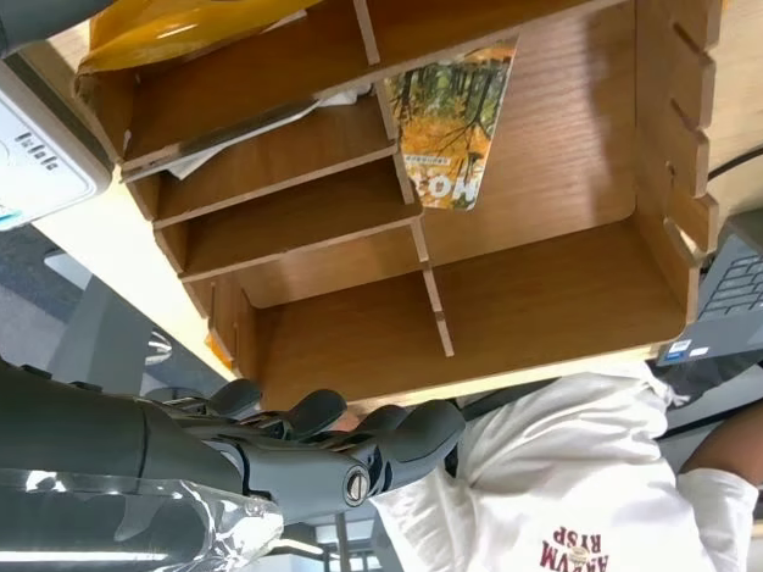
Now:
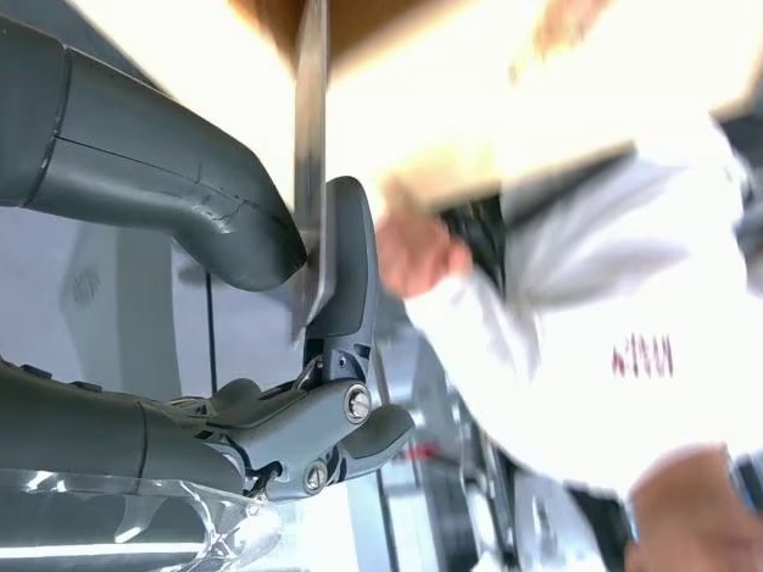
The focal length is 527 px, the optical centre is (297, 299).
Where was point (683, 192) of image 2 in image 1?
[616, 408]
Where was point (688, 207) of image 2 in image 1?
[621, 423]
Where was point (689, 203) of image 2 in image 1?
[622, 418]
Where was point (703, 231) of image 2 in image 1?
[635, 446]
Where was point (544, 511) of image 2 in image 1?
out of view
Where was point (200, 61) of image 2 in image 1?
[189, 307]
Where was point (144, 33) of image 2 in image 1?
[144, 287]
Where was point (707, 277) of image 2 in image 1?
[640, 492]
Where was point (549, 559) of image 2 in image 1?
out of view
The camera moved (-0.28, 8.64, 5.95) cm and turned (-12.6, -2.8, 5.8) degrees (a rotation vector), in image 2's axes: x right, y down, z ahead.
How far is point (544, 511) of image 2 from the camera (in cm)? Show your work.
In image 1: out of view, so can't triangulate
Depth ≈ 158.1 cm
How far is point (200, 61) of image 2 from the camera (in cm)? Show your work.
In image 1: (189, 307)
Lens distortion: small
Corrected for the turn = (189, 307) rotated by (12.6, 2.8, -5.8) degrees = (209, 200)
Shift in y = 200 - 61 = 139 px
Pixels from centre = 200 - 299 = -99 px
Depth = (focal length × move down - pixels from centre × move ahead) / shift = (527 × 8.64 - (-99) × 5.95) / 139 = (4553.28 - (-589.05)) / 139 = 5142.33 / 139 = 37.0 cm
